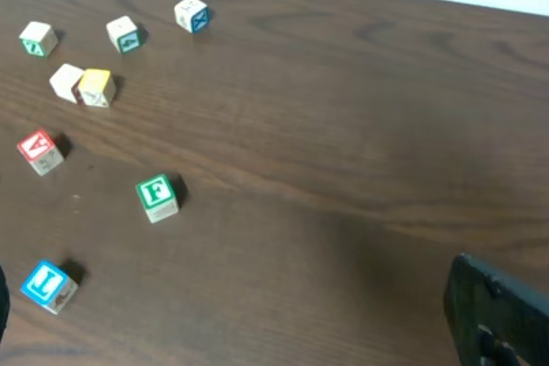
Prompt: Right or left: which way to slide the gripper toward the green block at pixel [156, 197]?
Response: left

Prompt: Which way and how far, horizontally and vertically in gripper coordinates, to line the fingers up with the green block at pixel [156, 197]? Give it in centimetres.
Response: 5.8 centimetres to the left, 15.3 centimetres down

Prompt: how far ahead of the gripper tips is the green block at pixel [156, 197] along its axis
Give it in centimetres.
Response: 27.9 centimetres

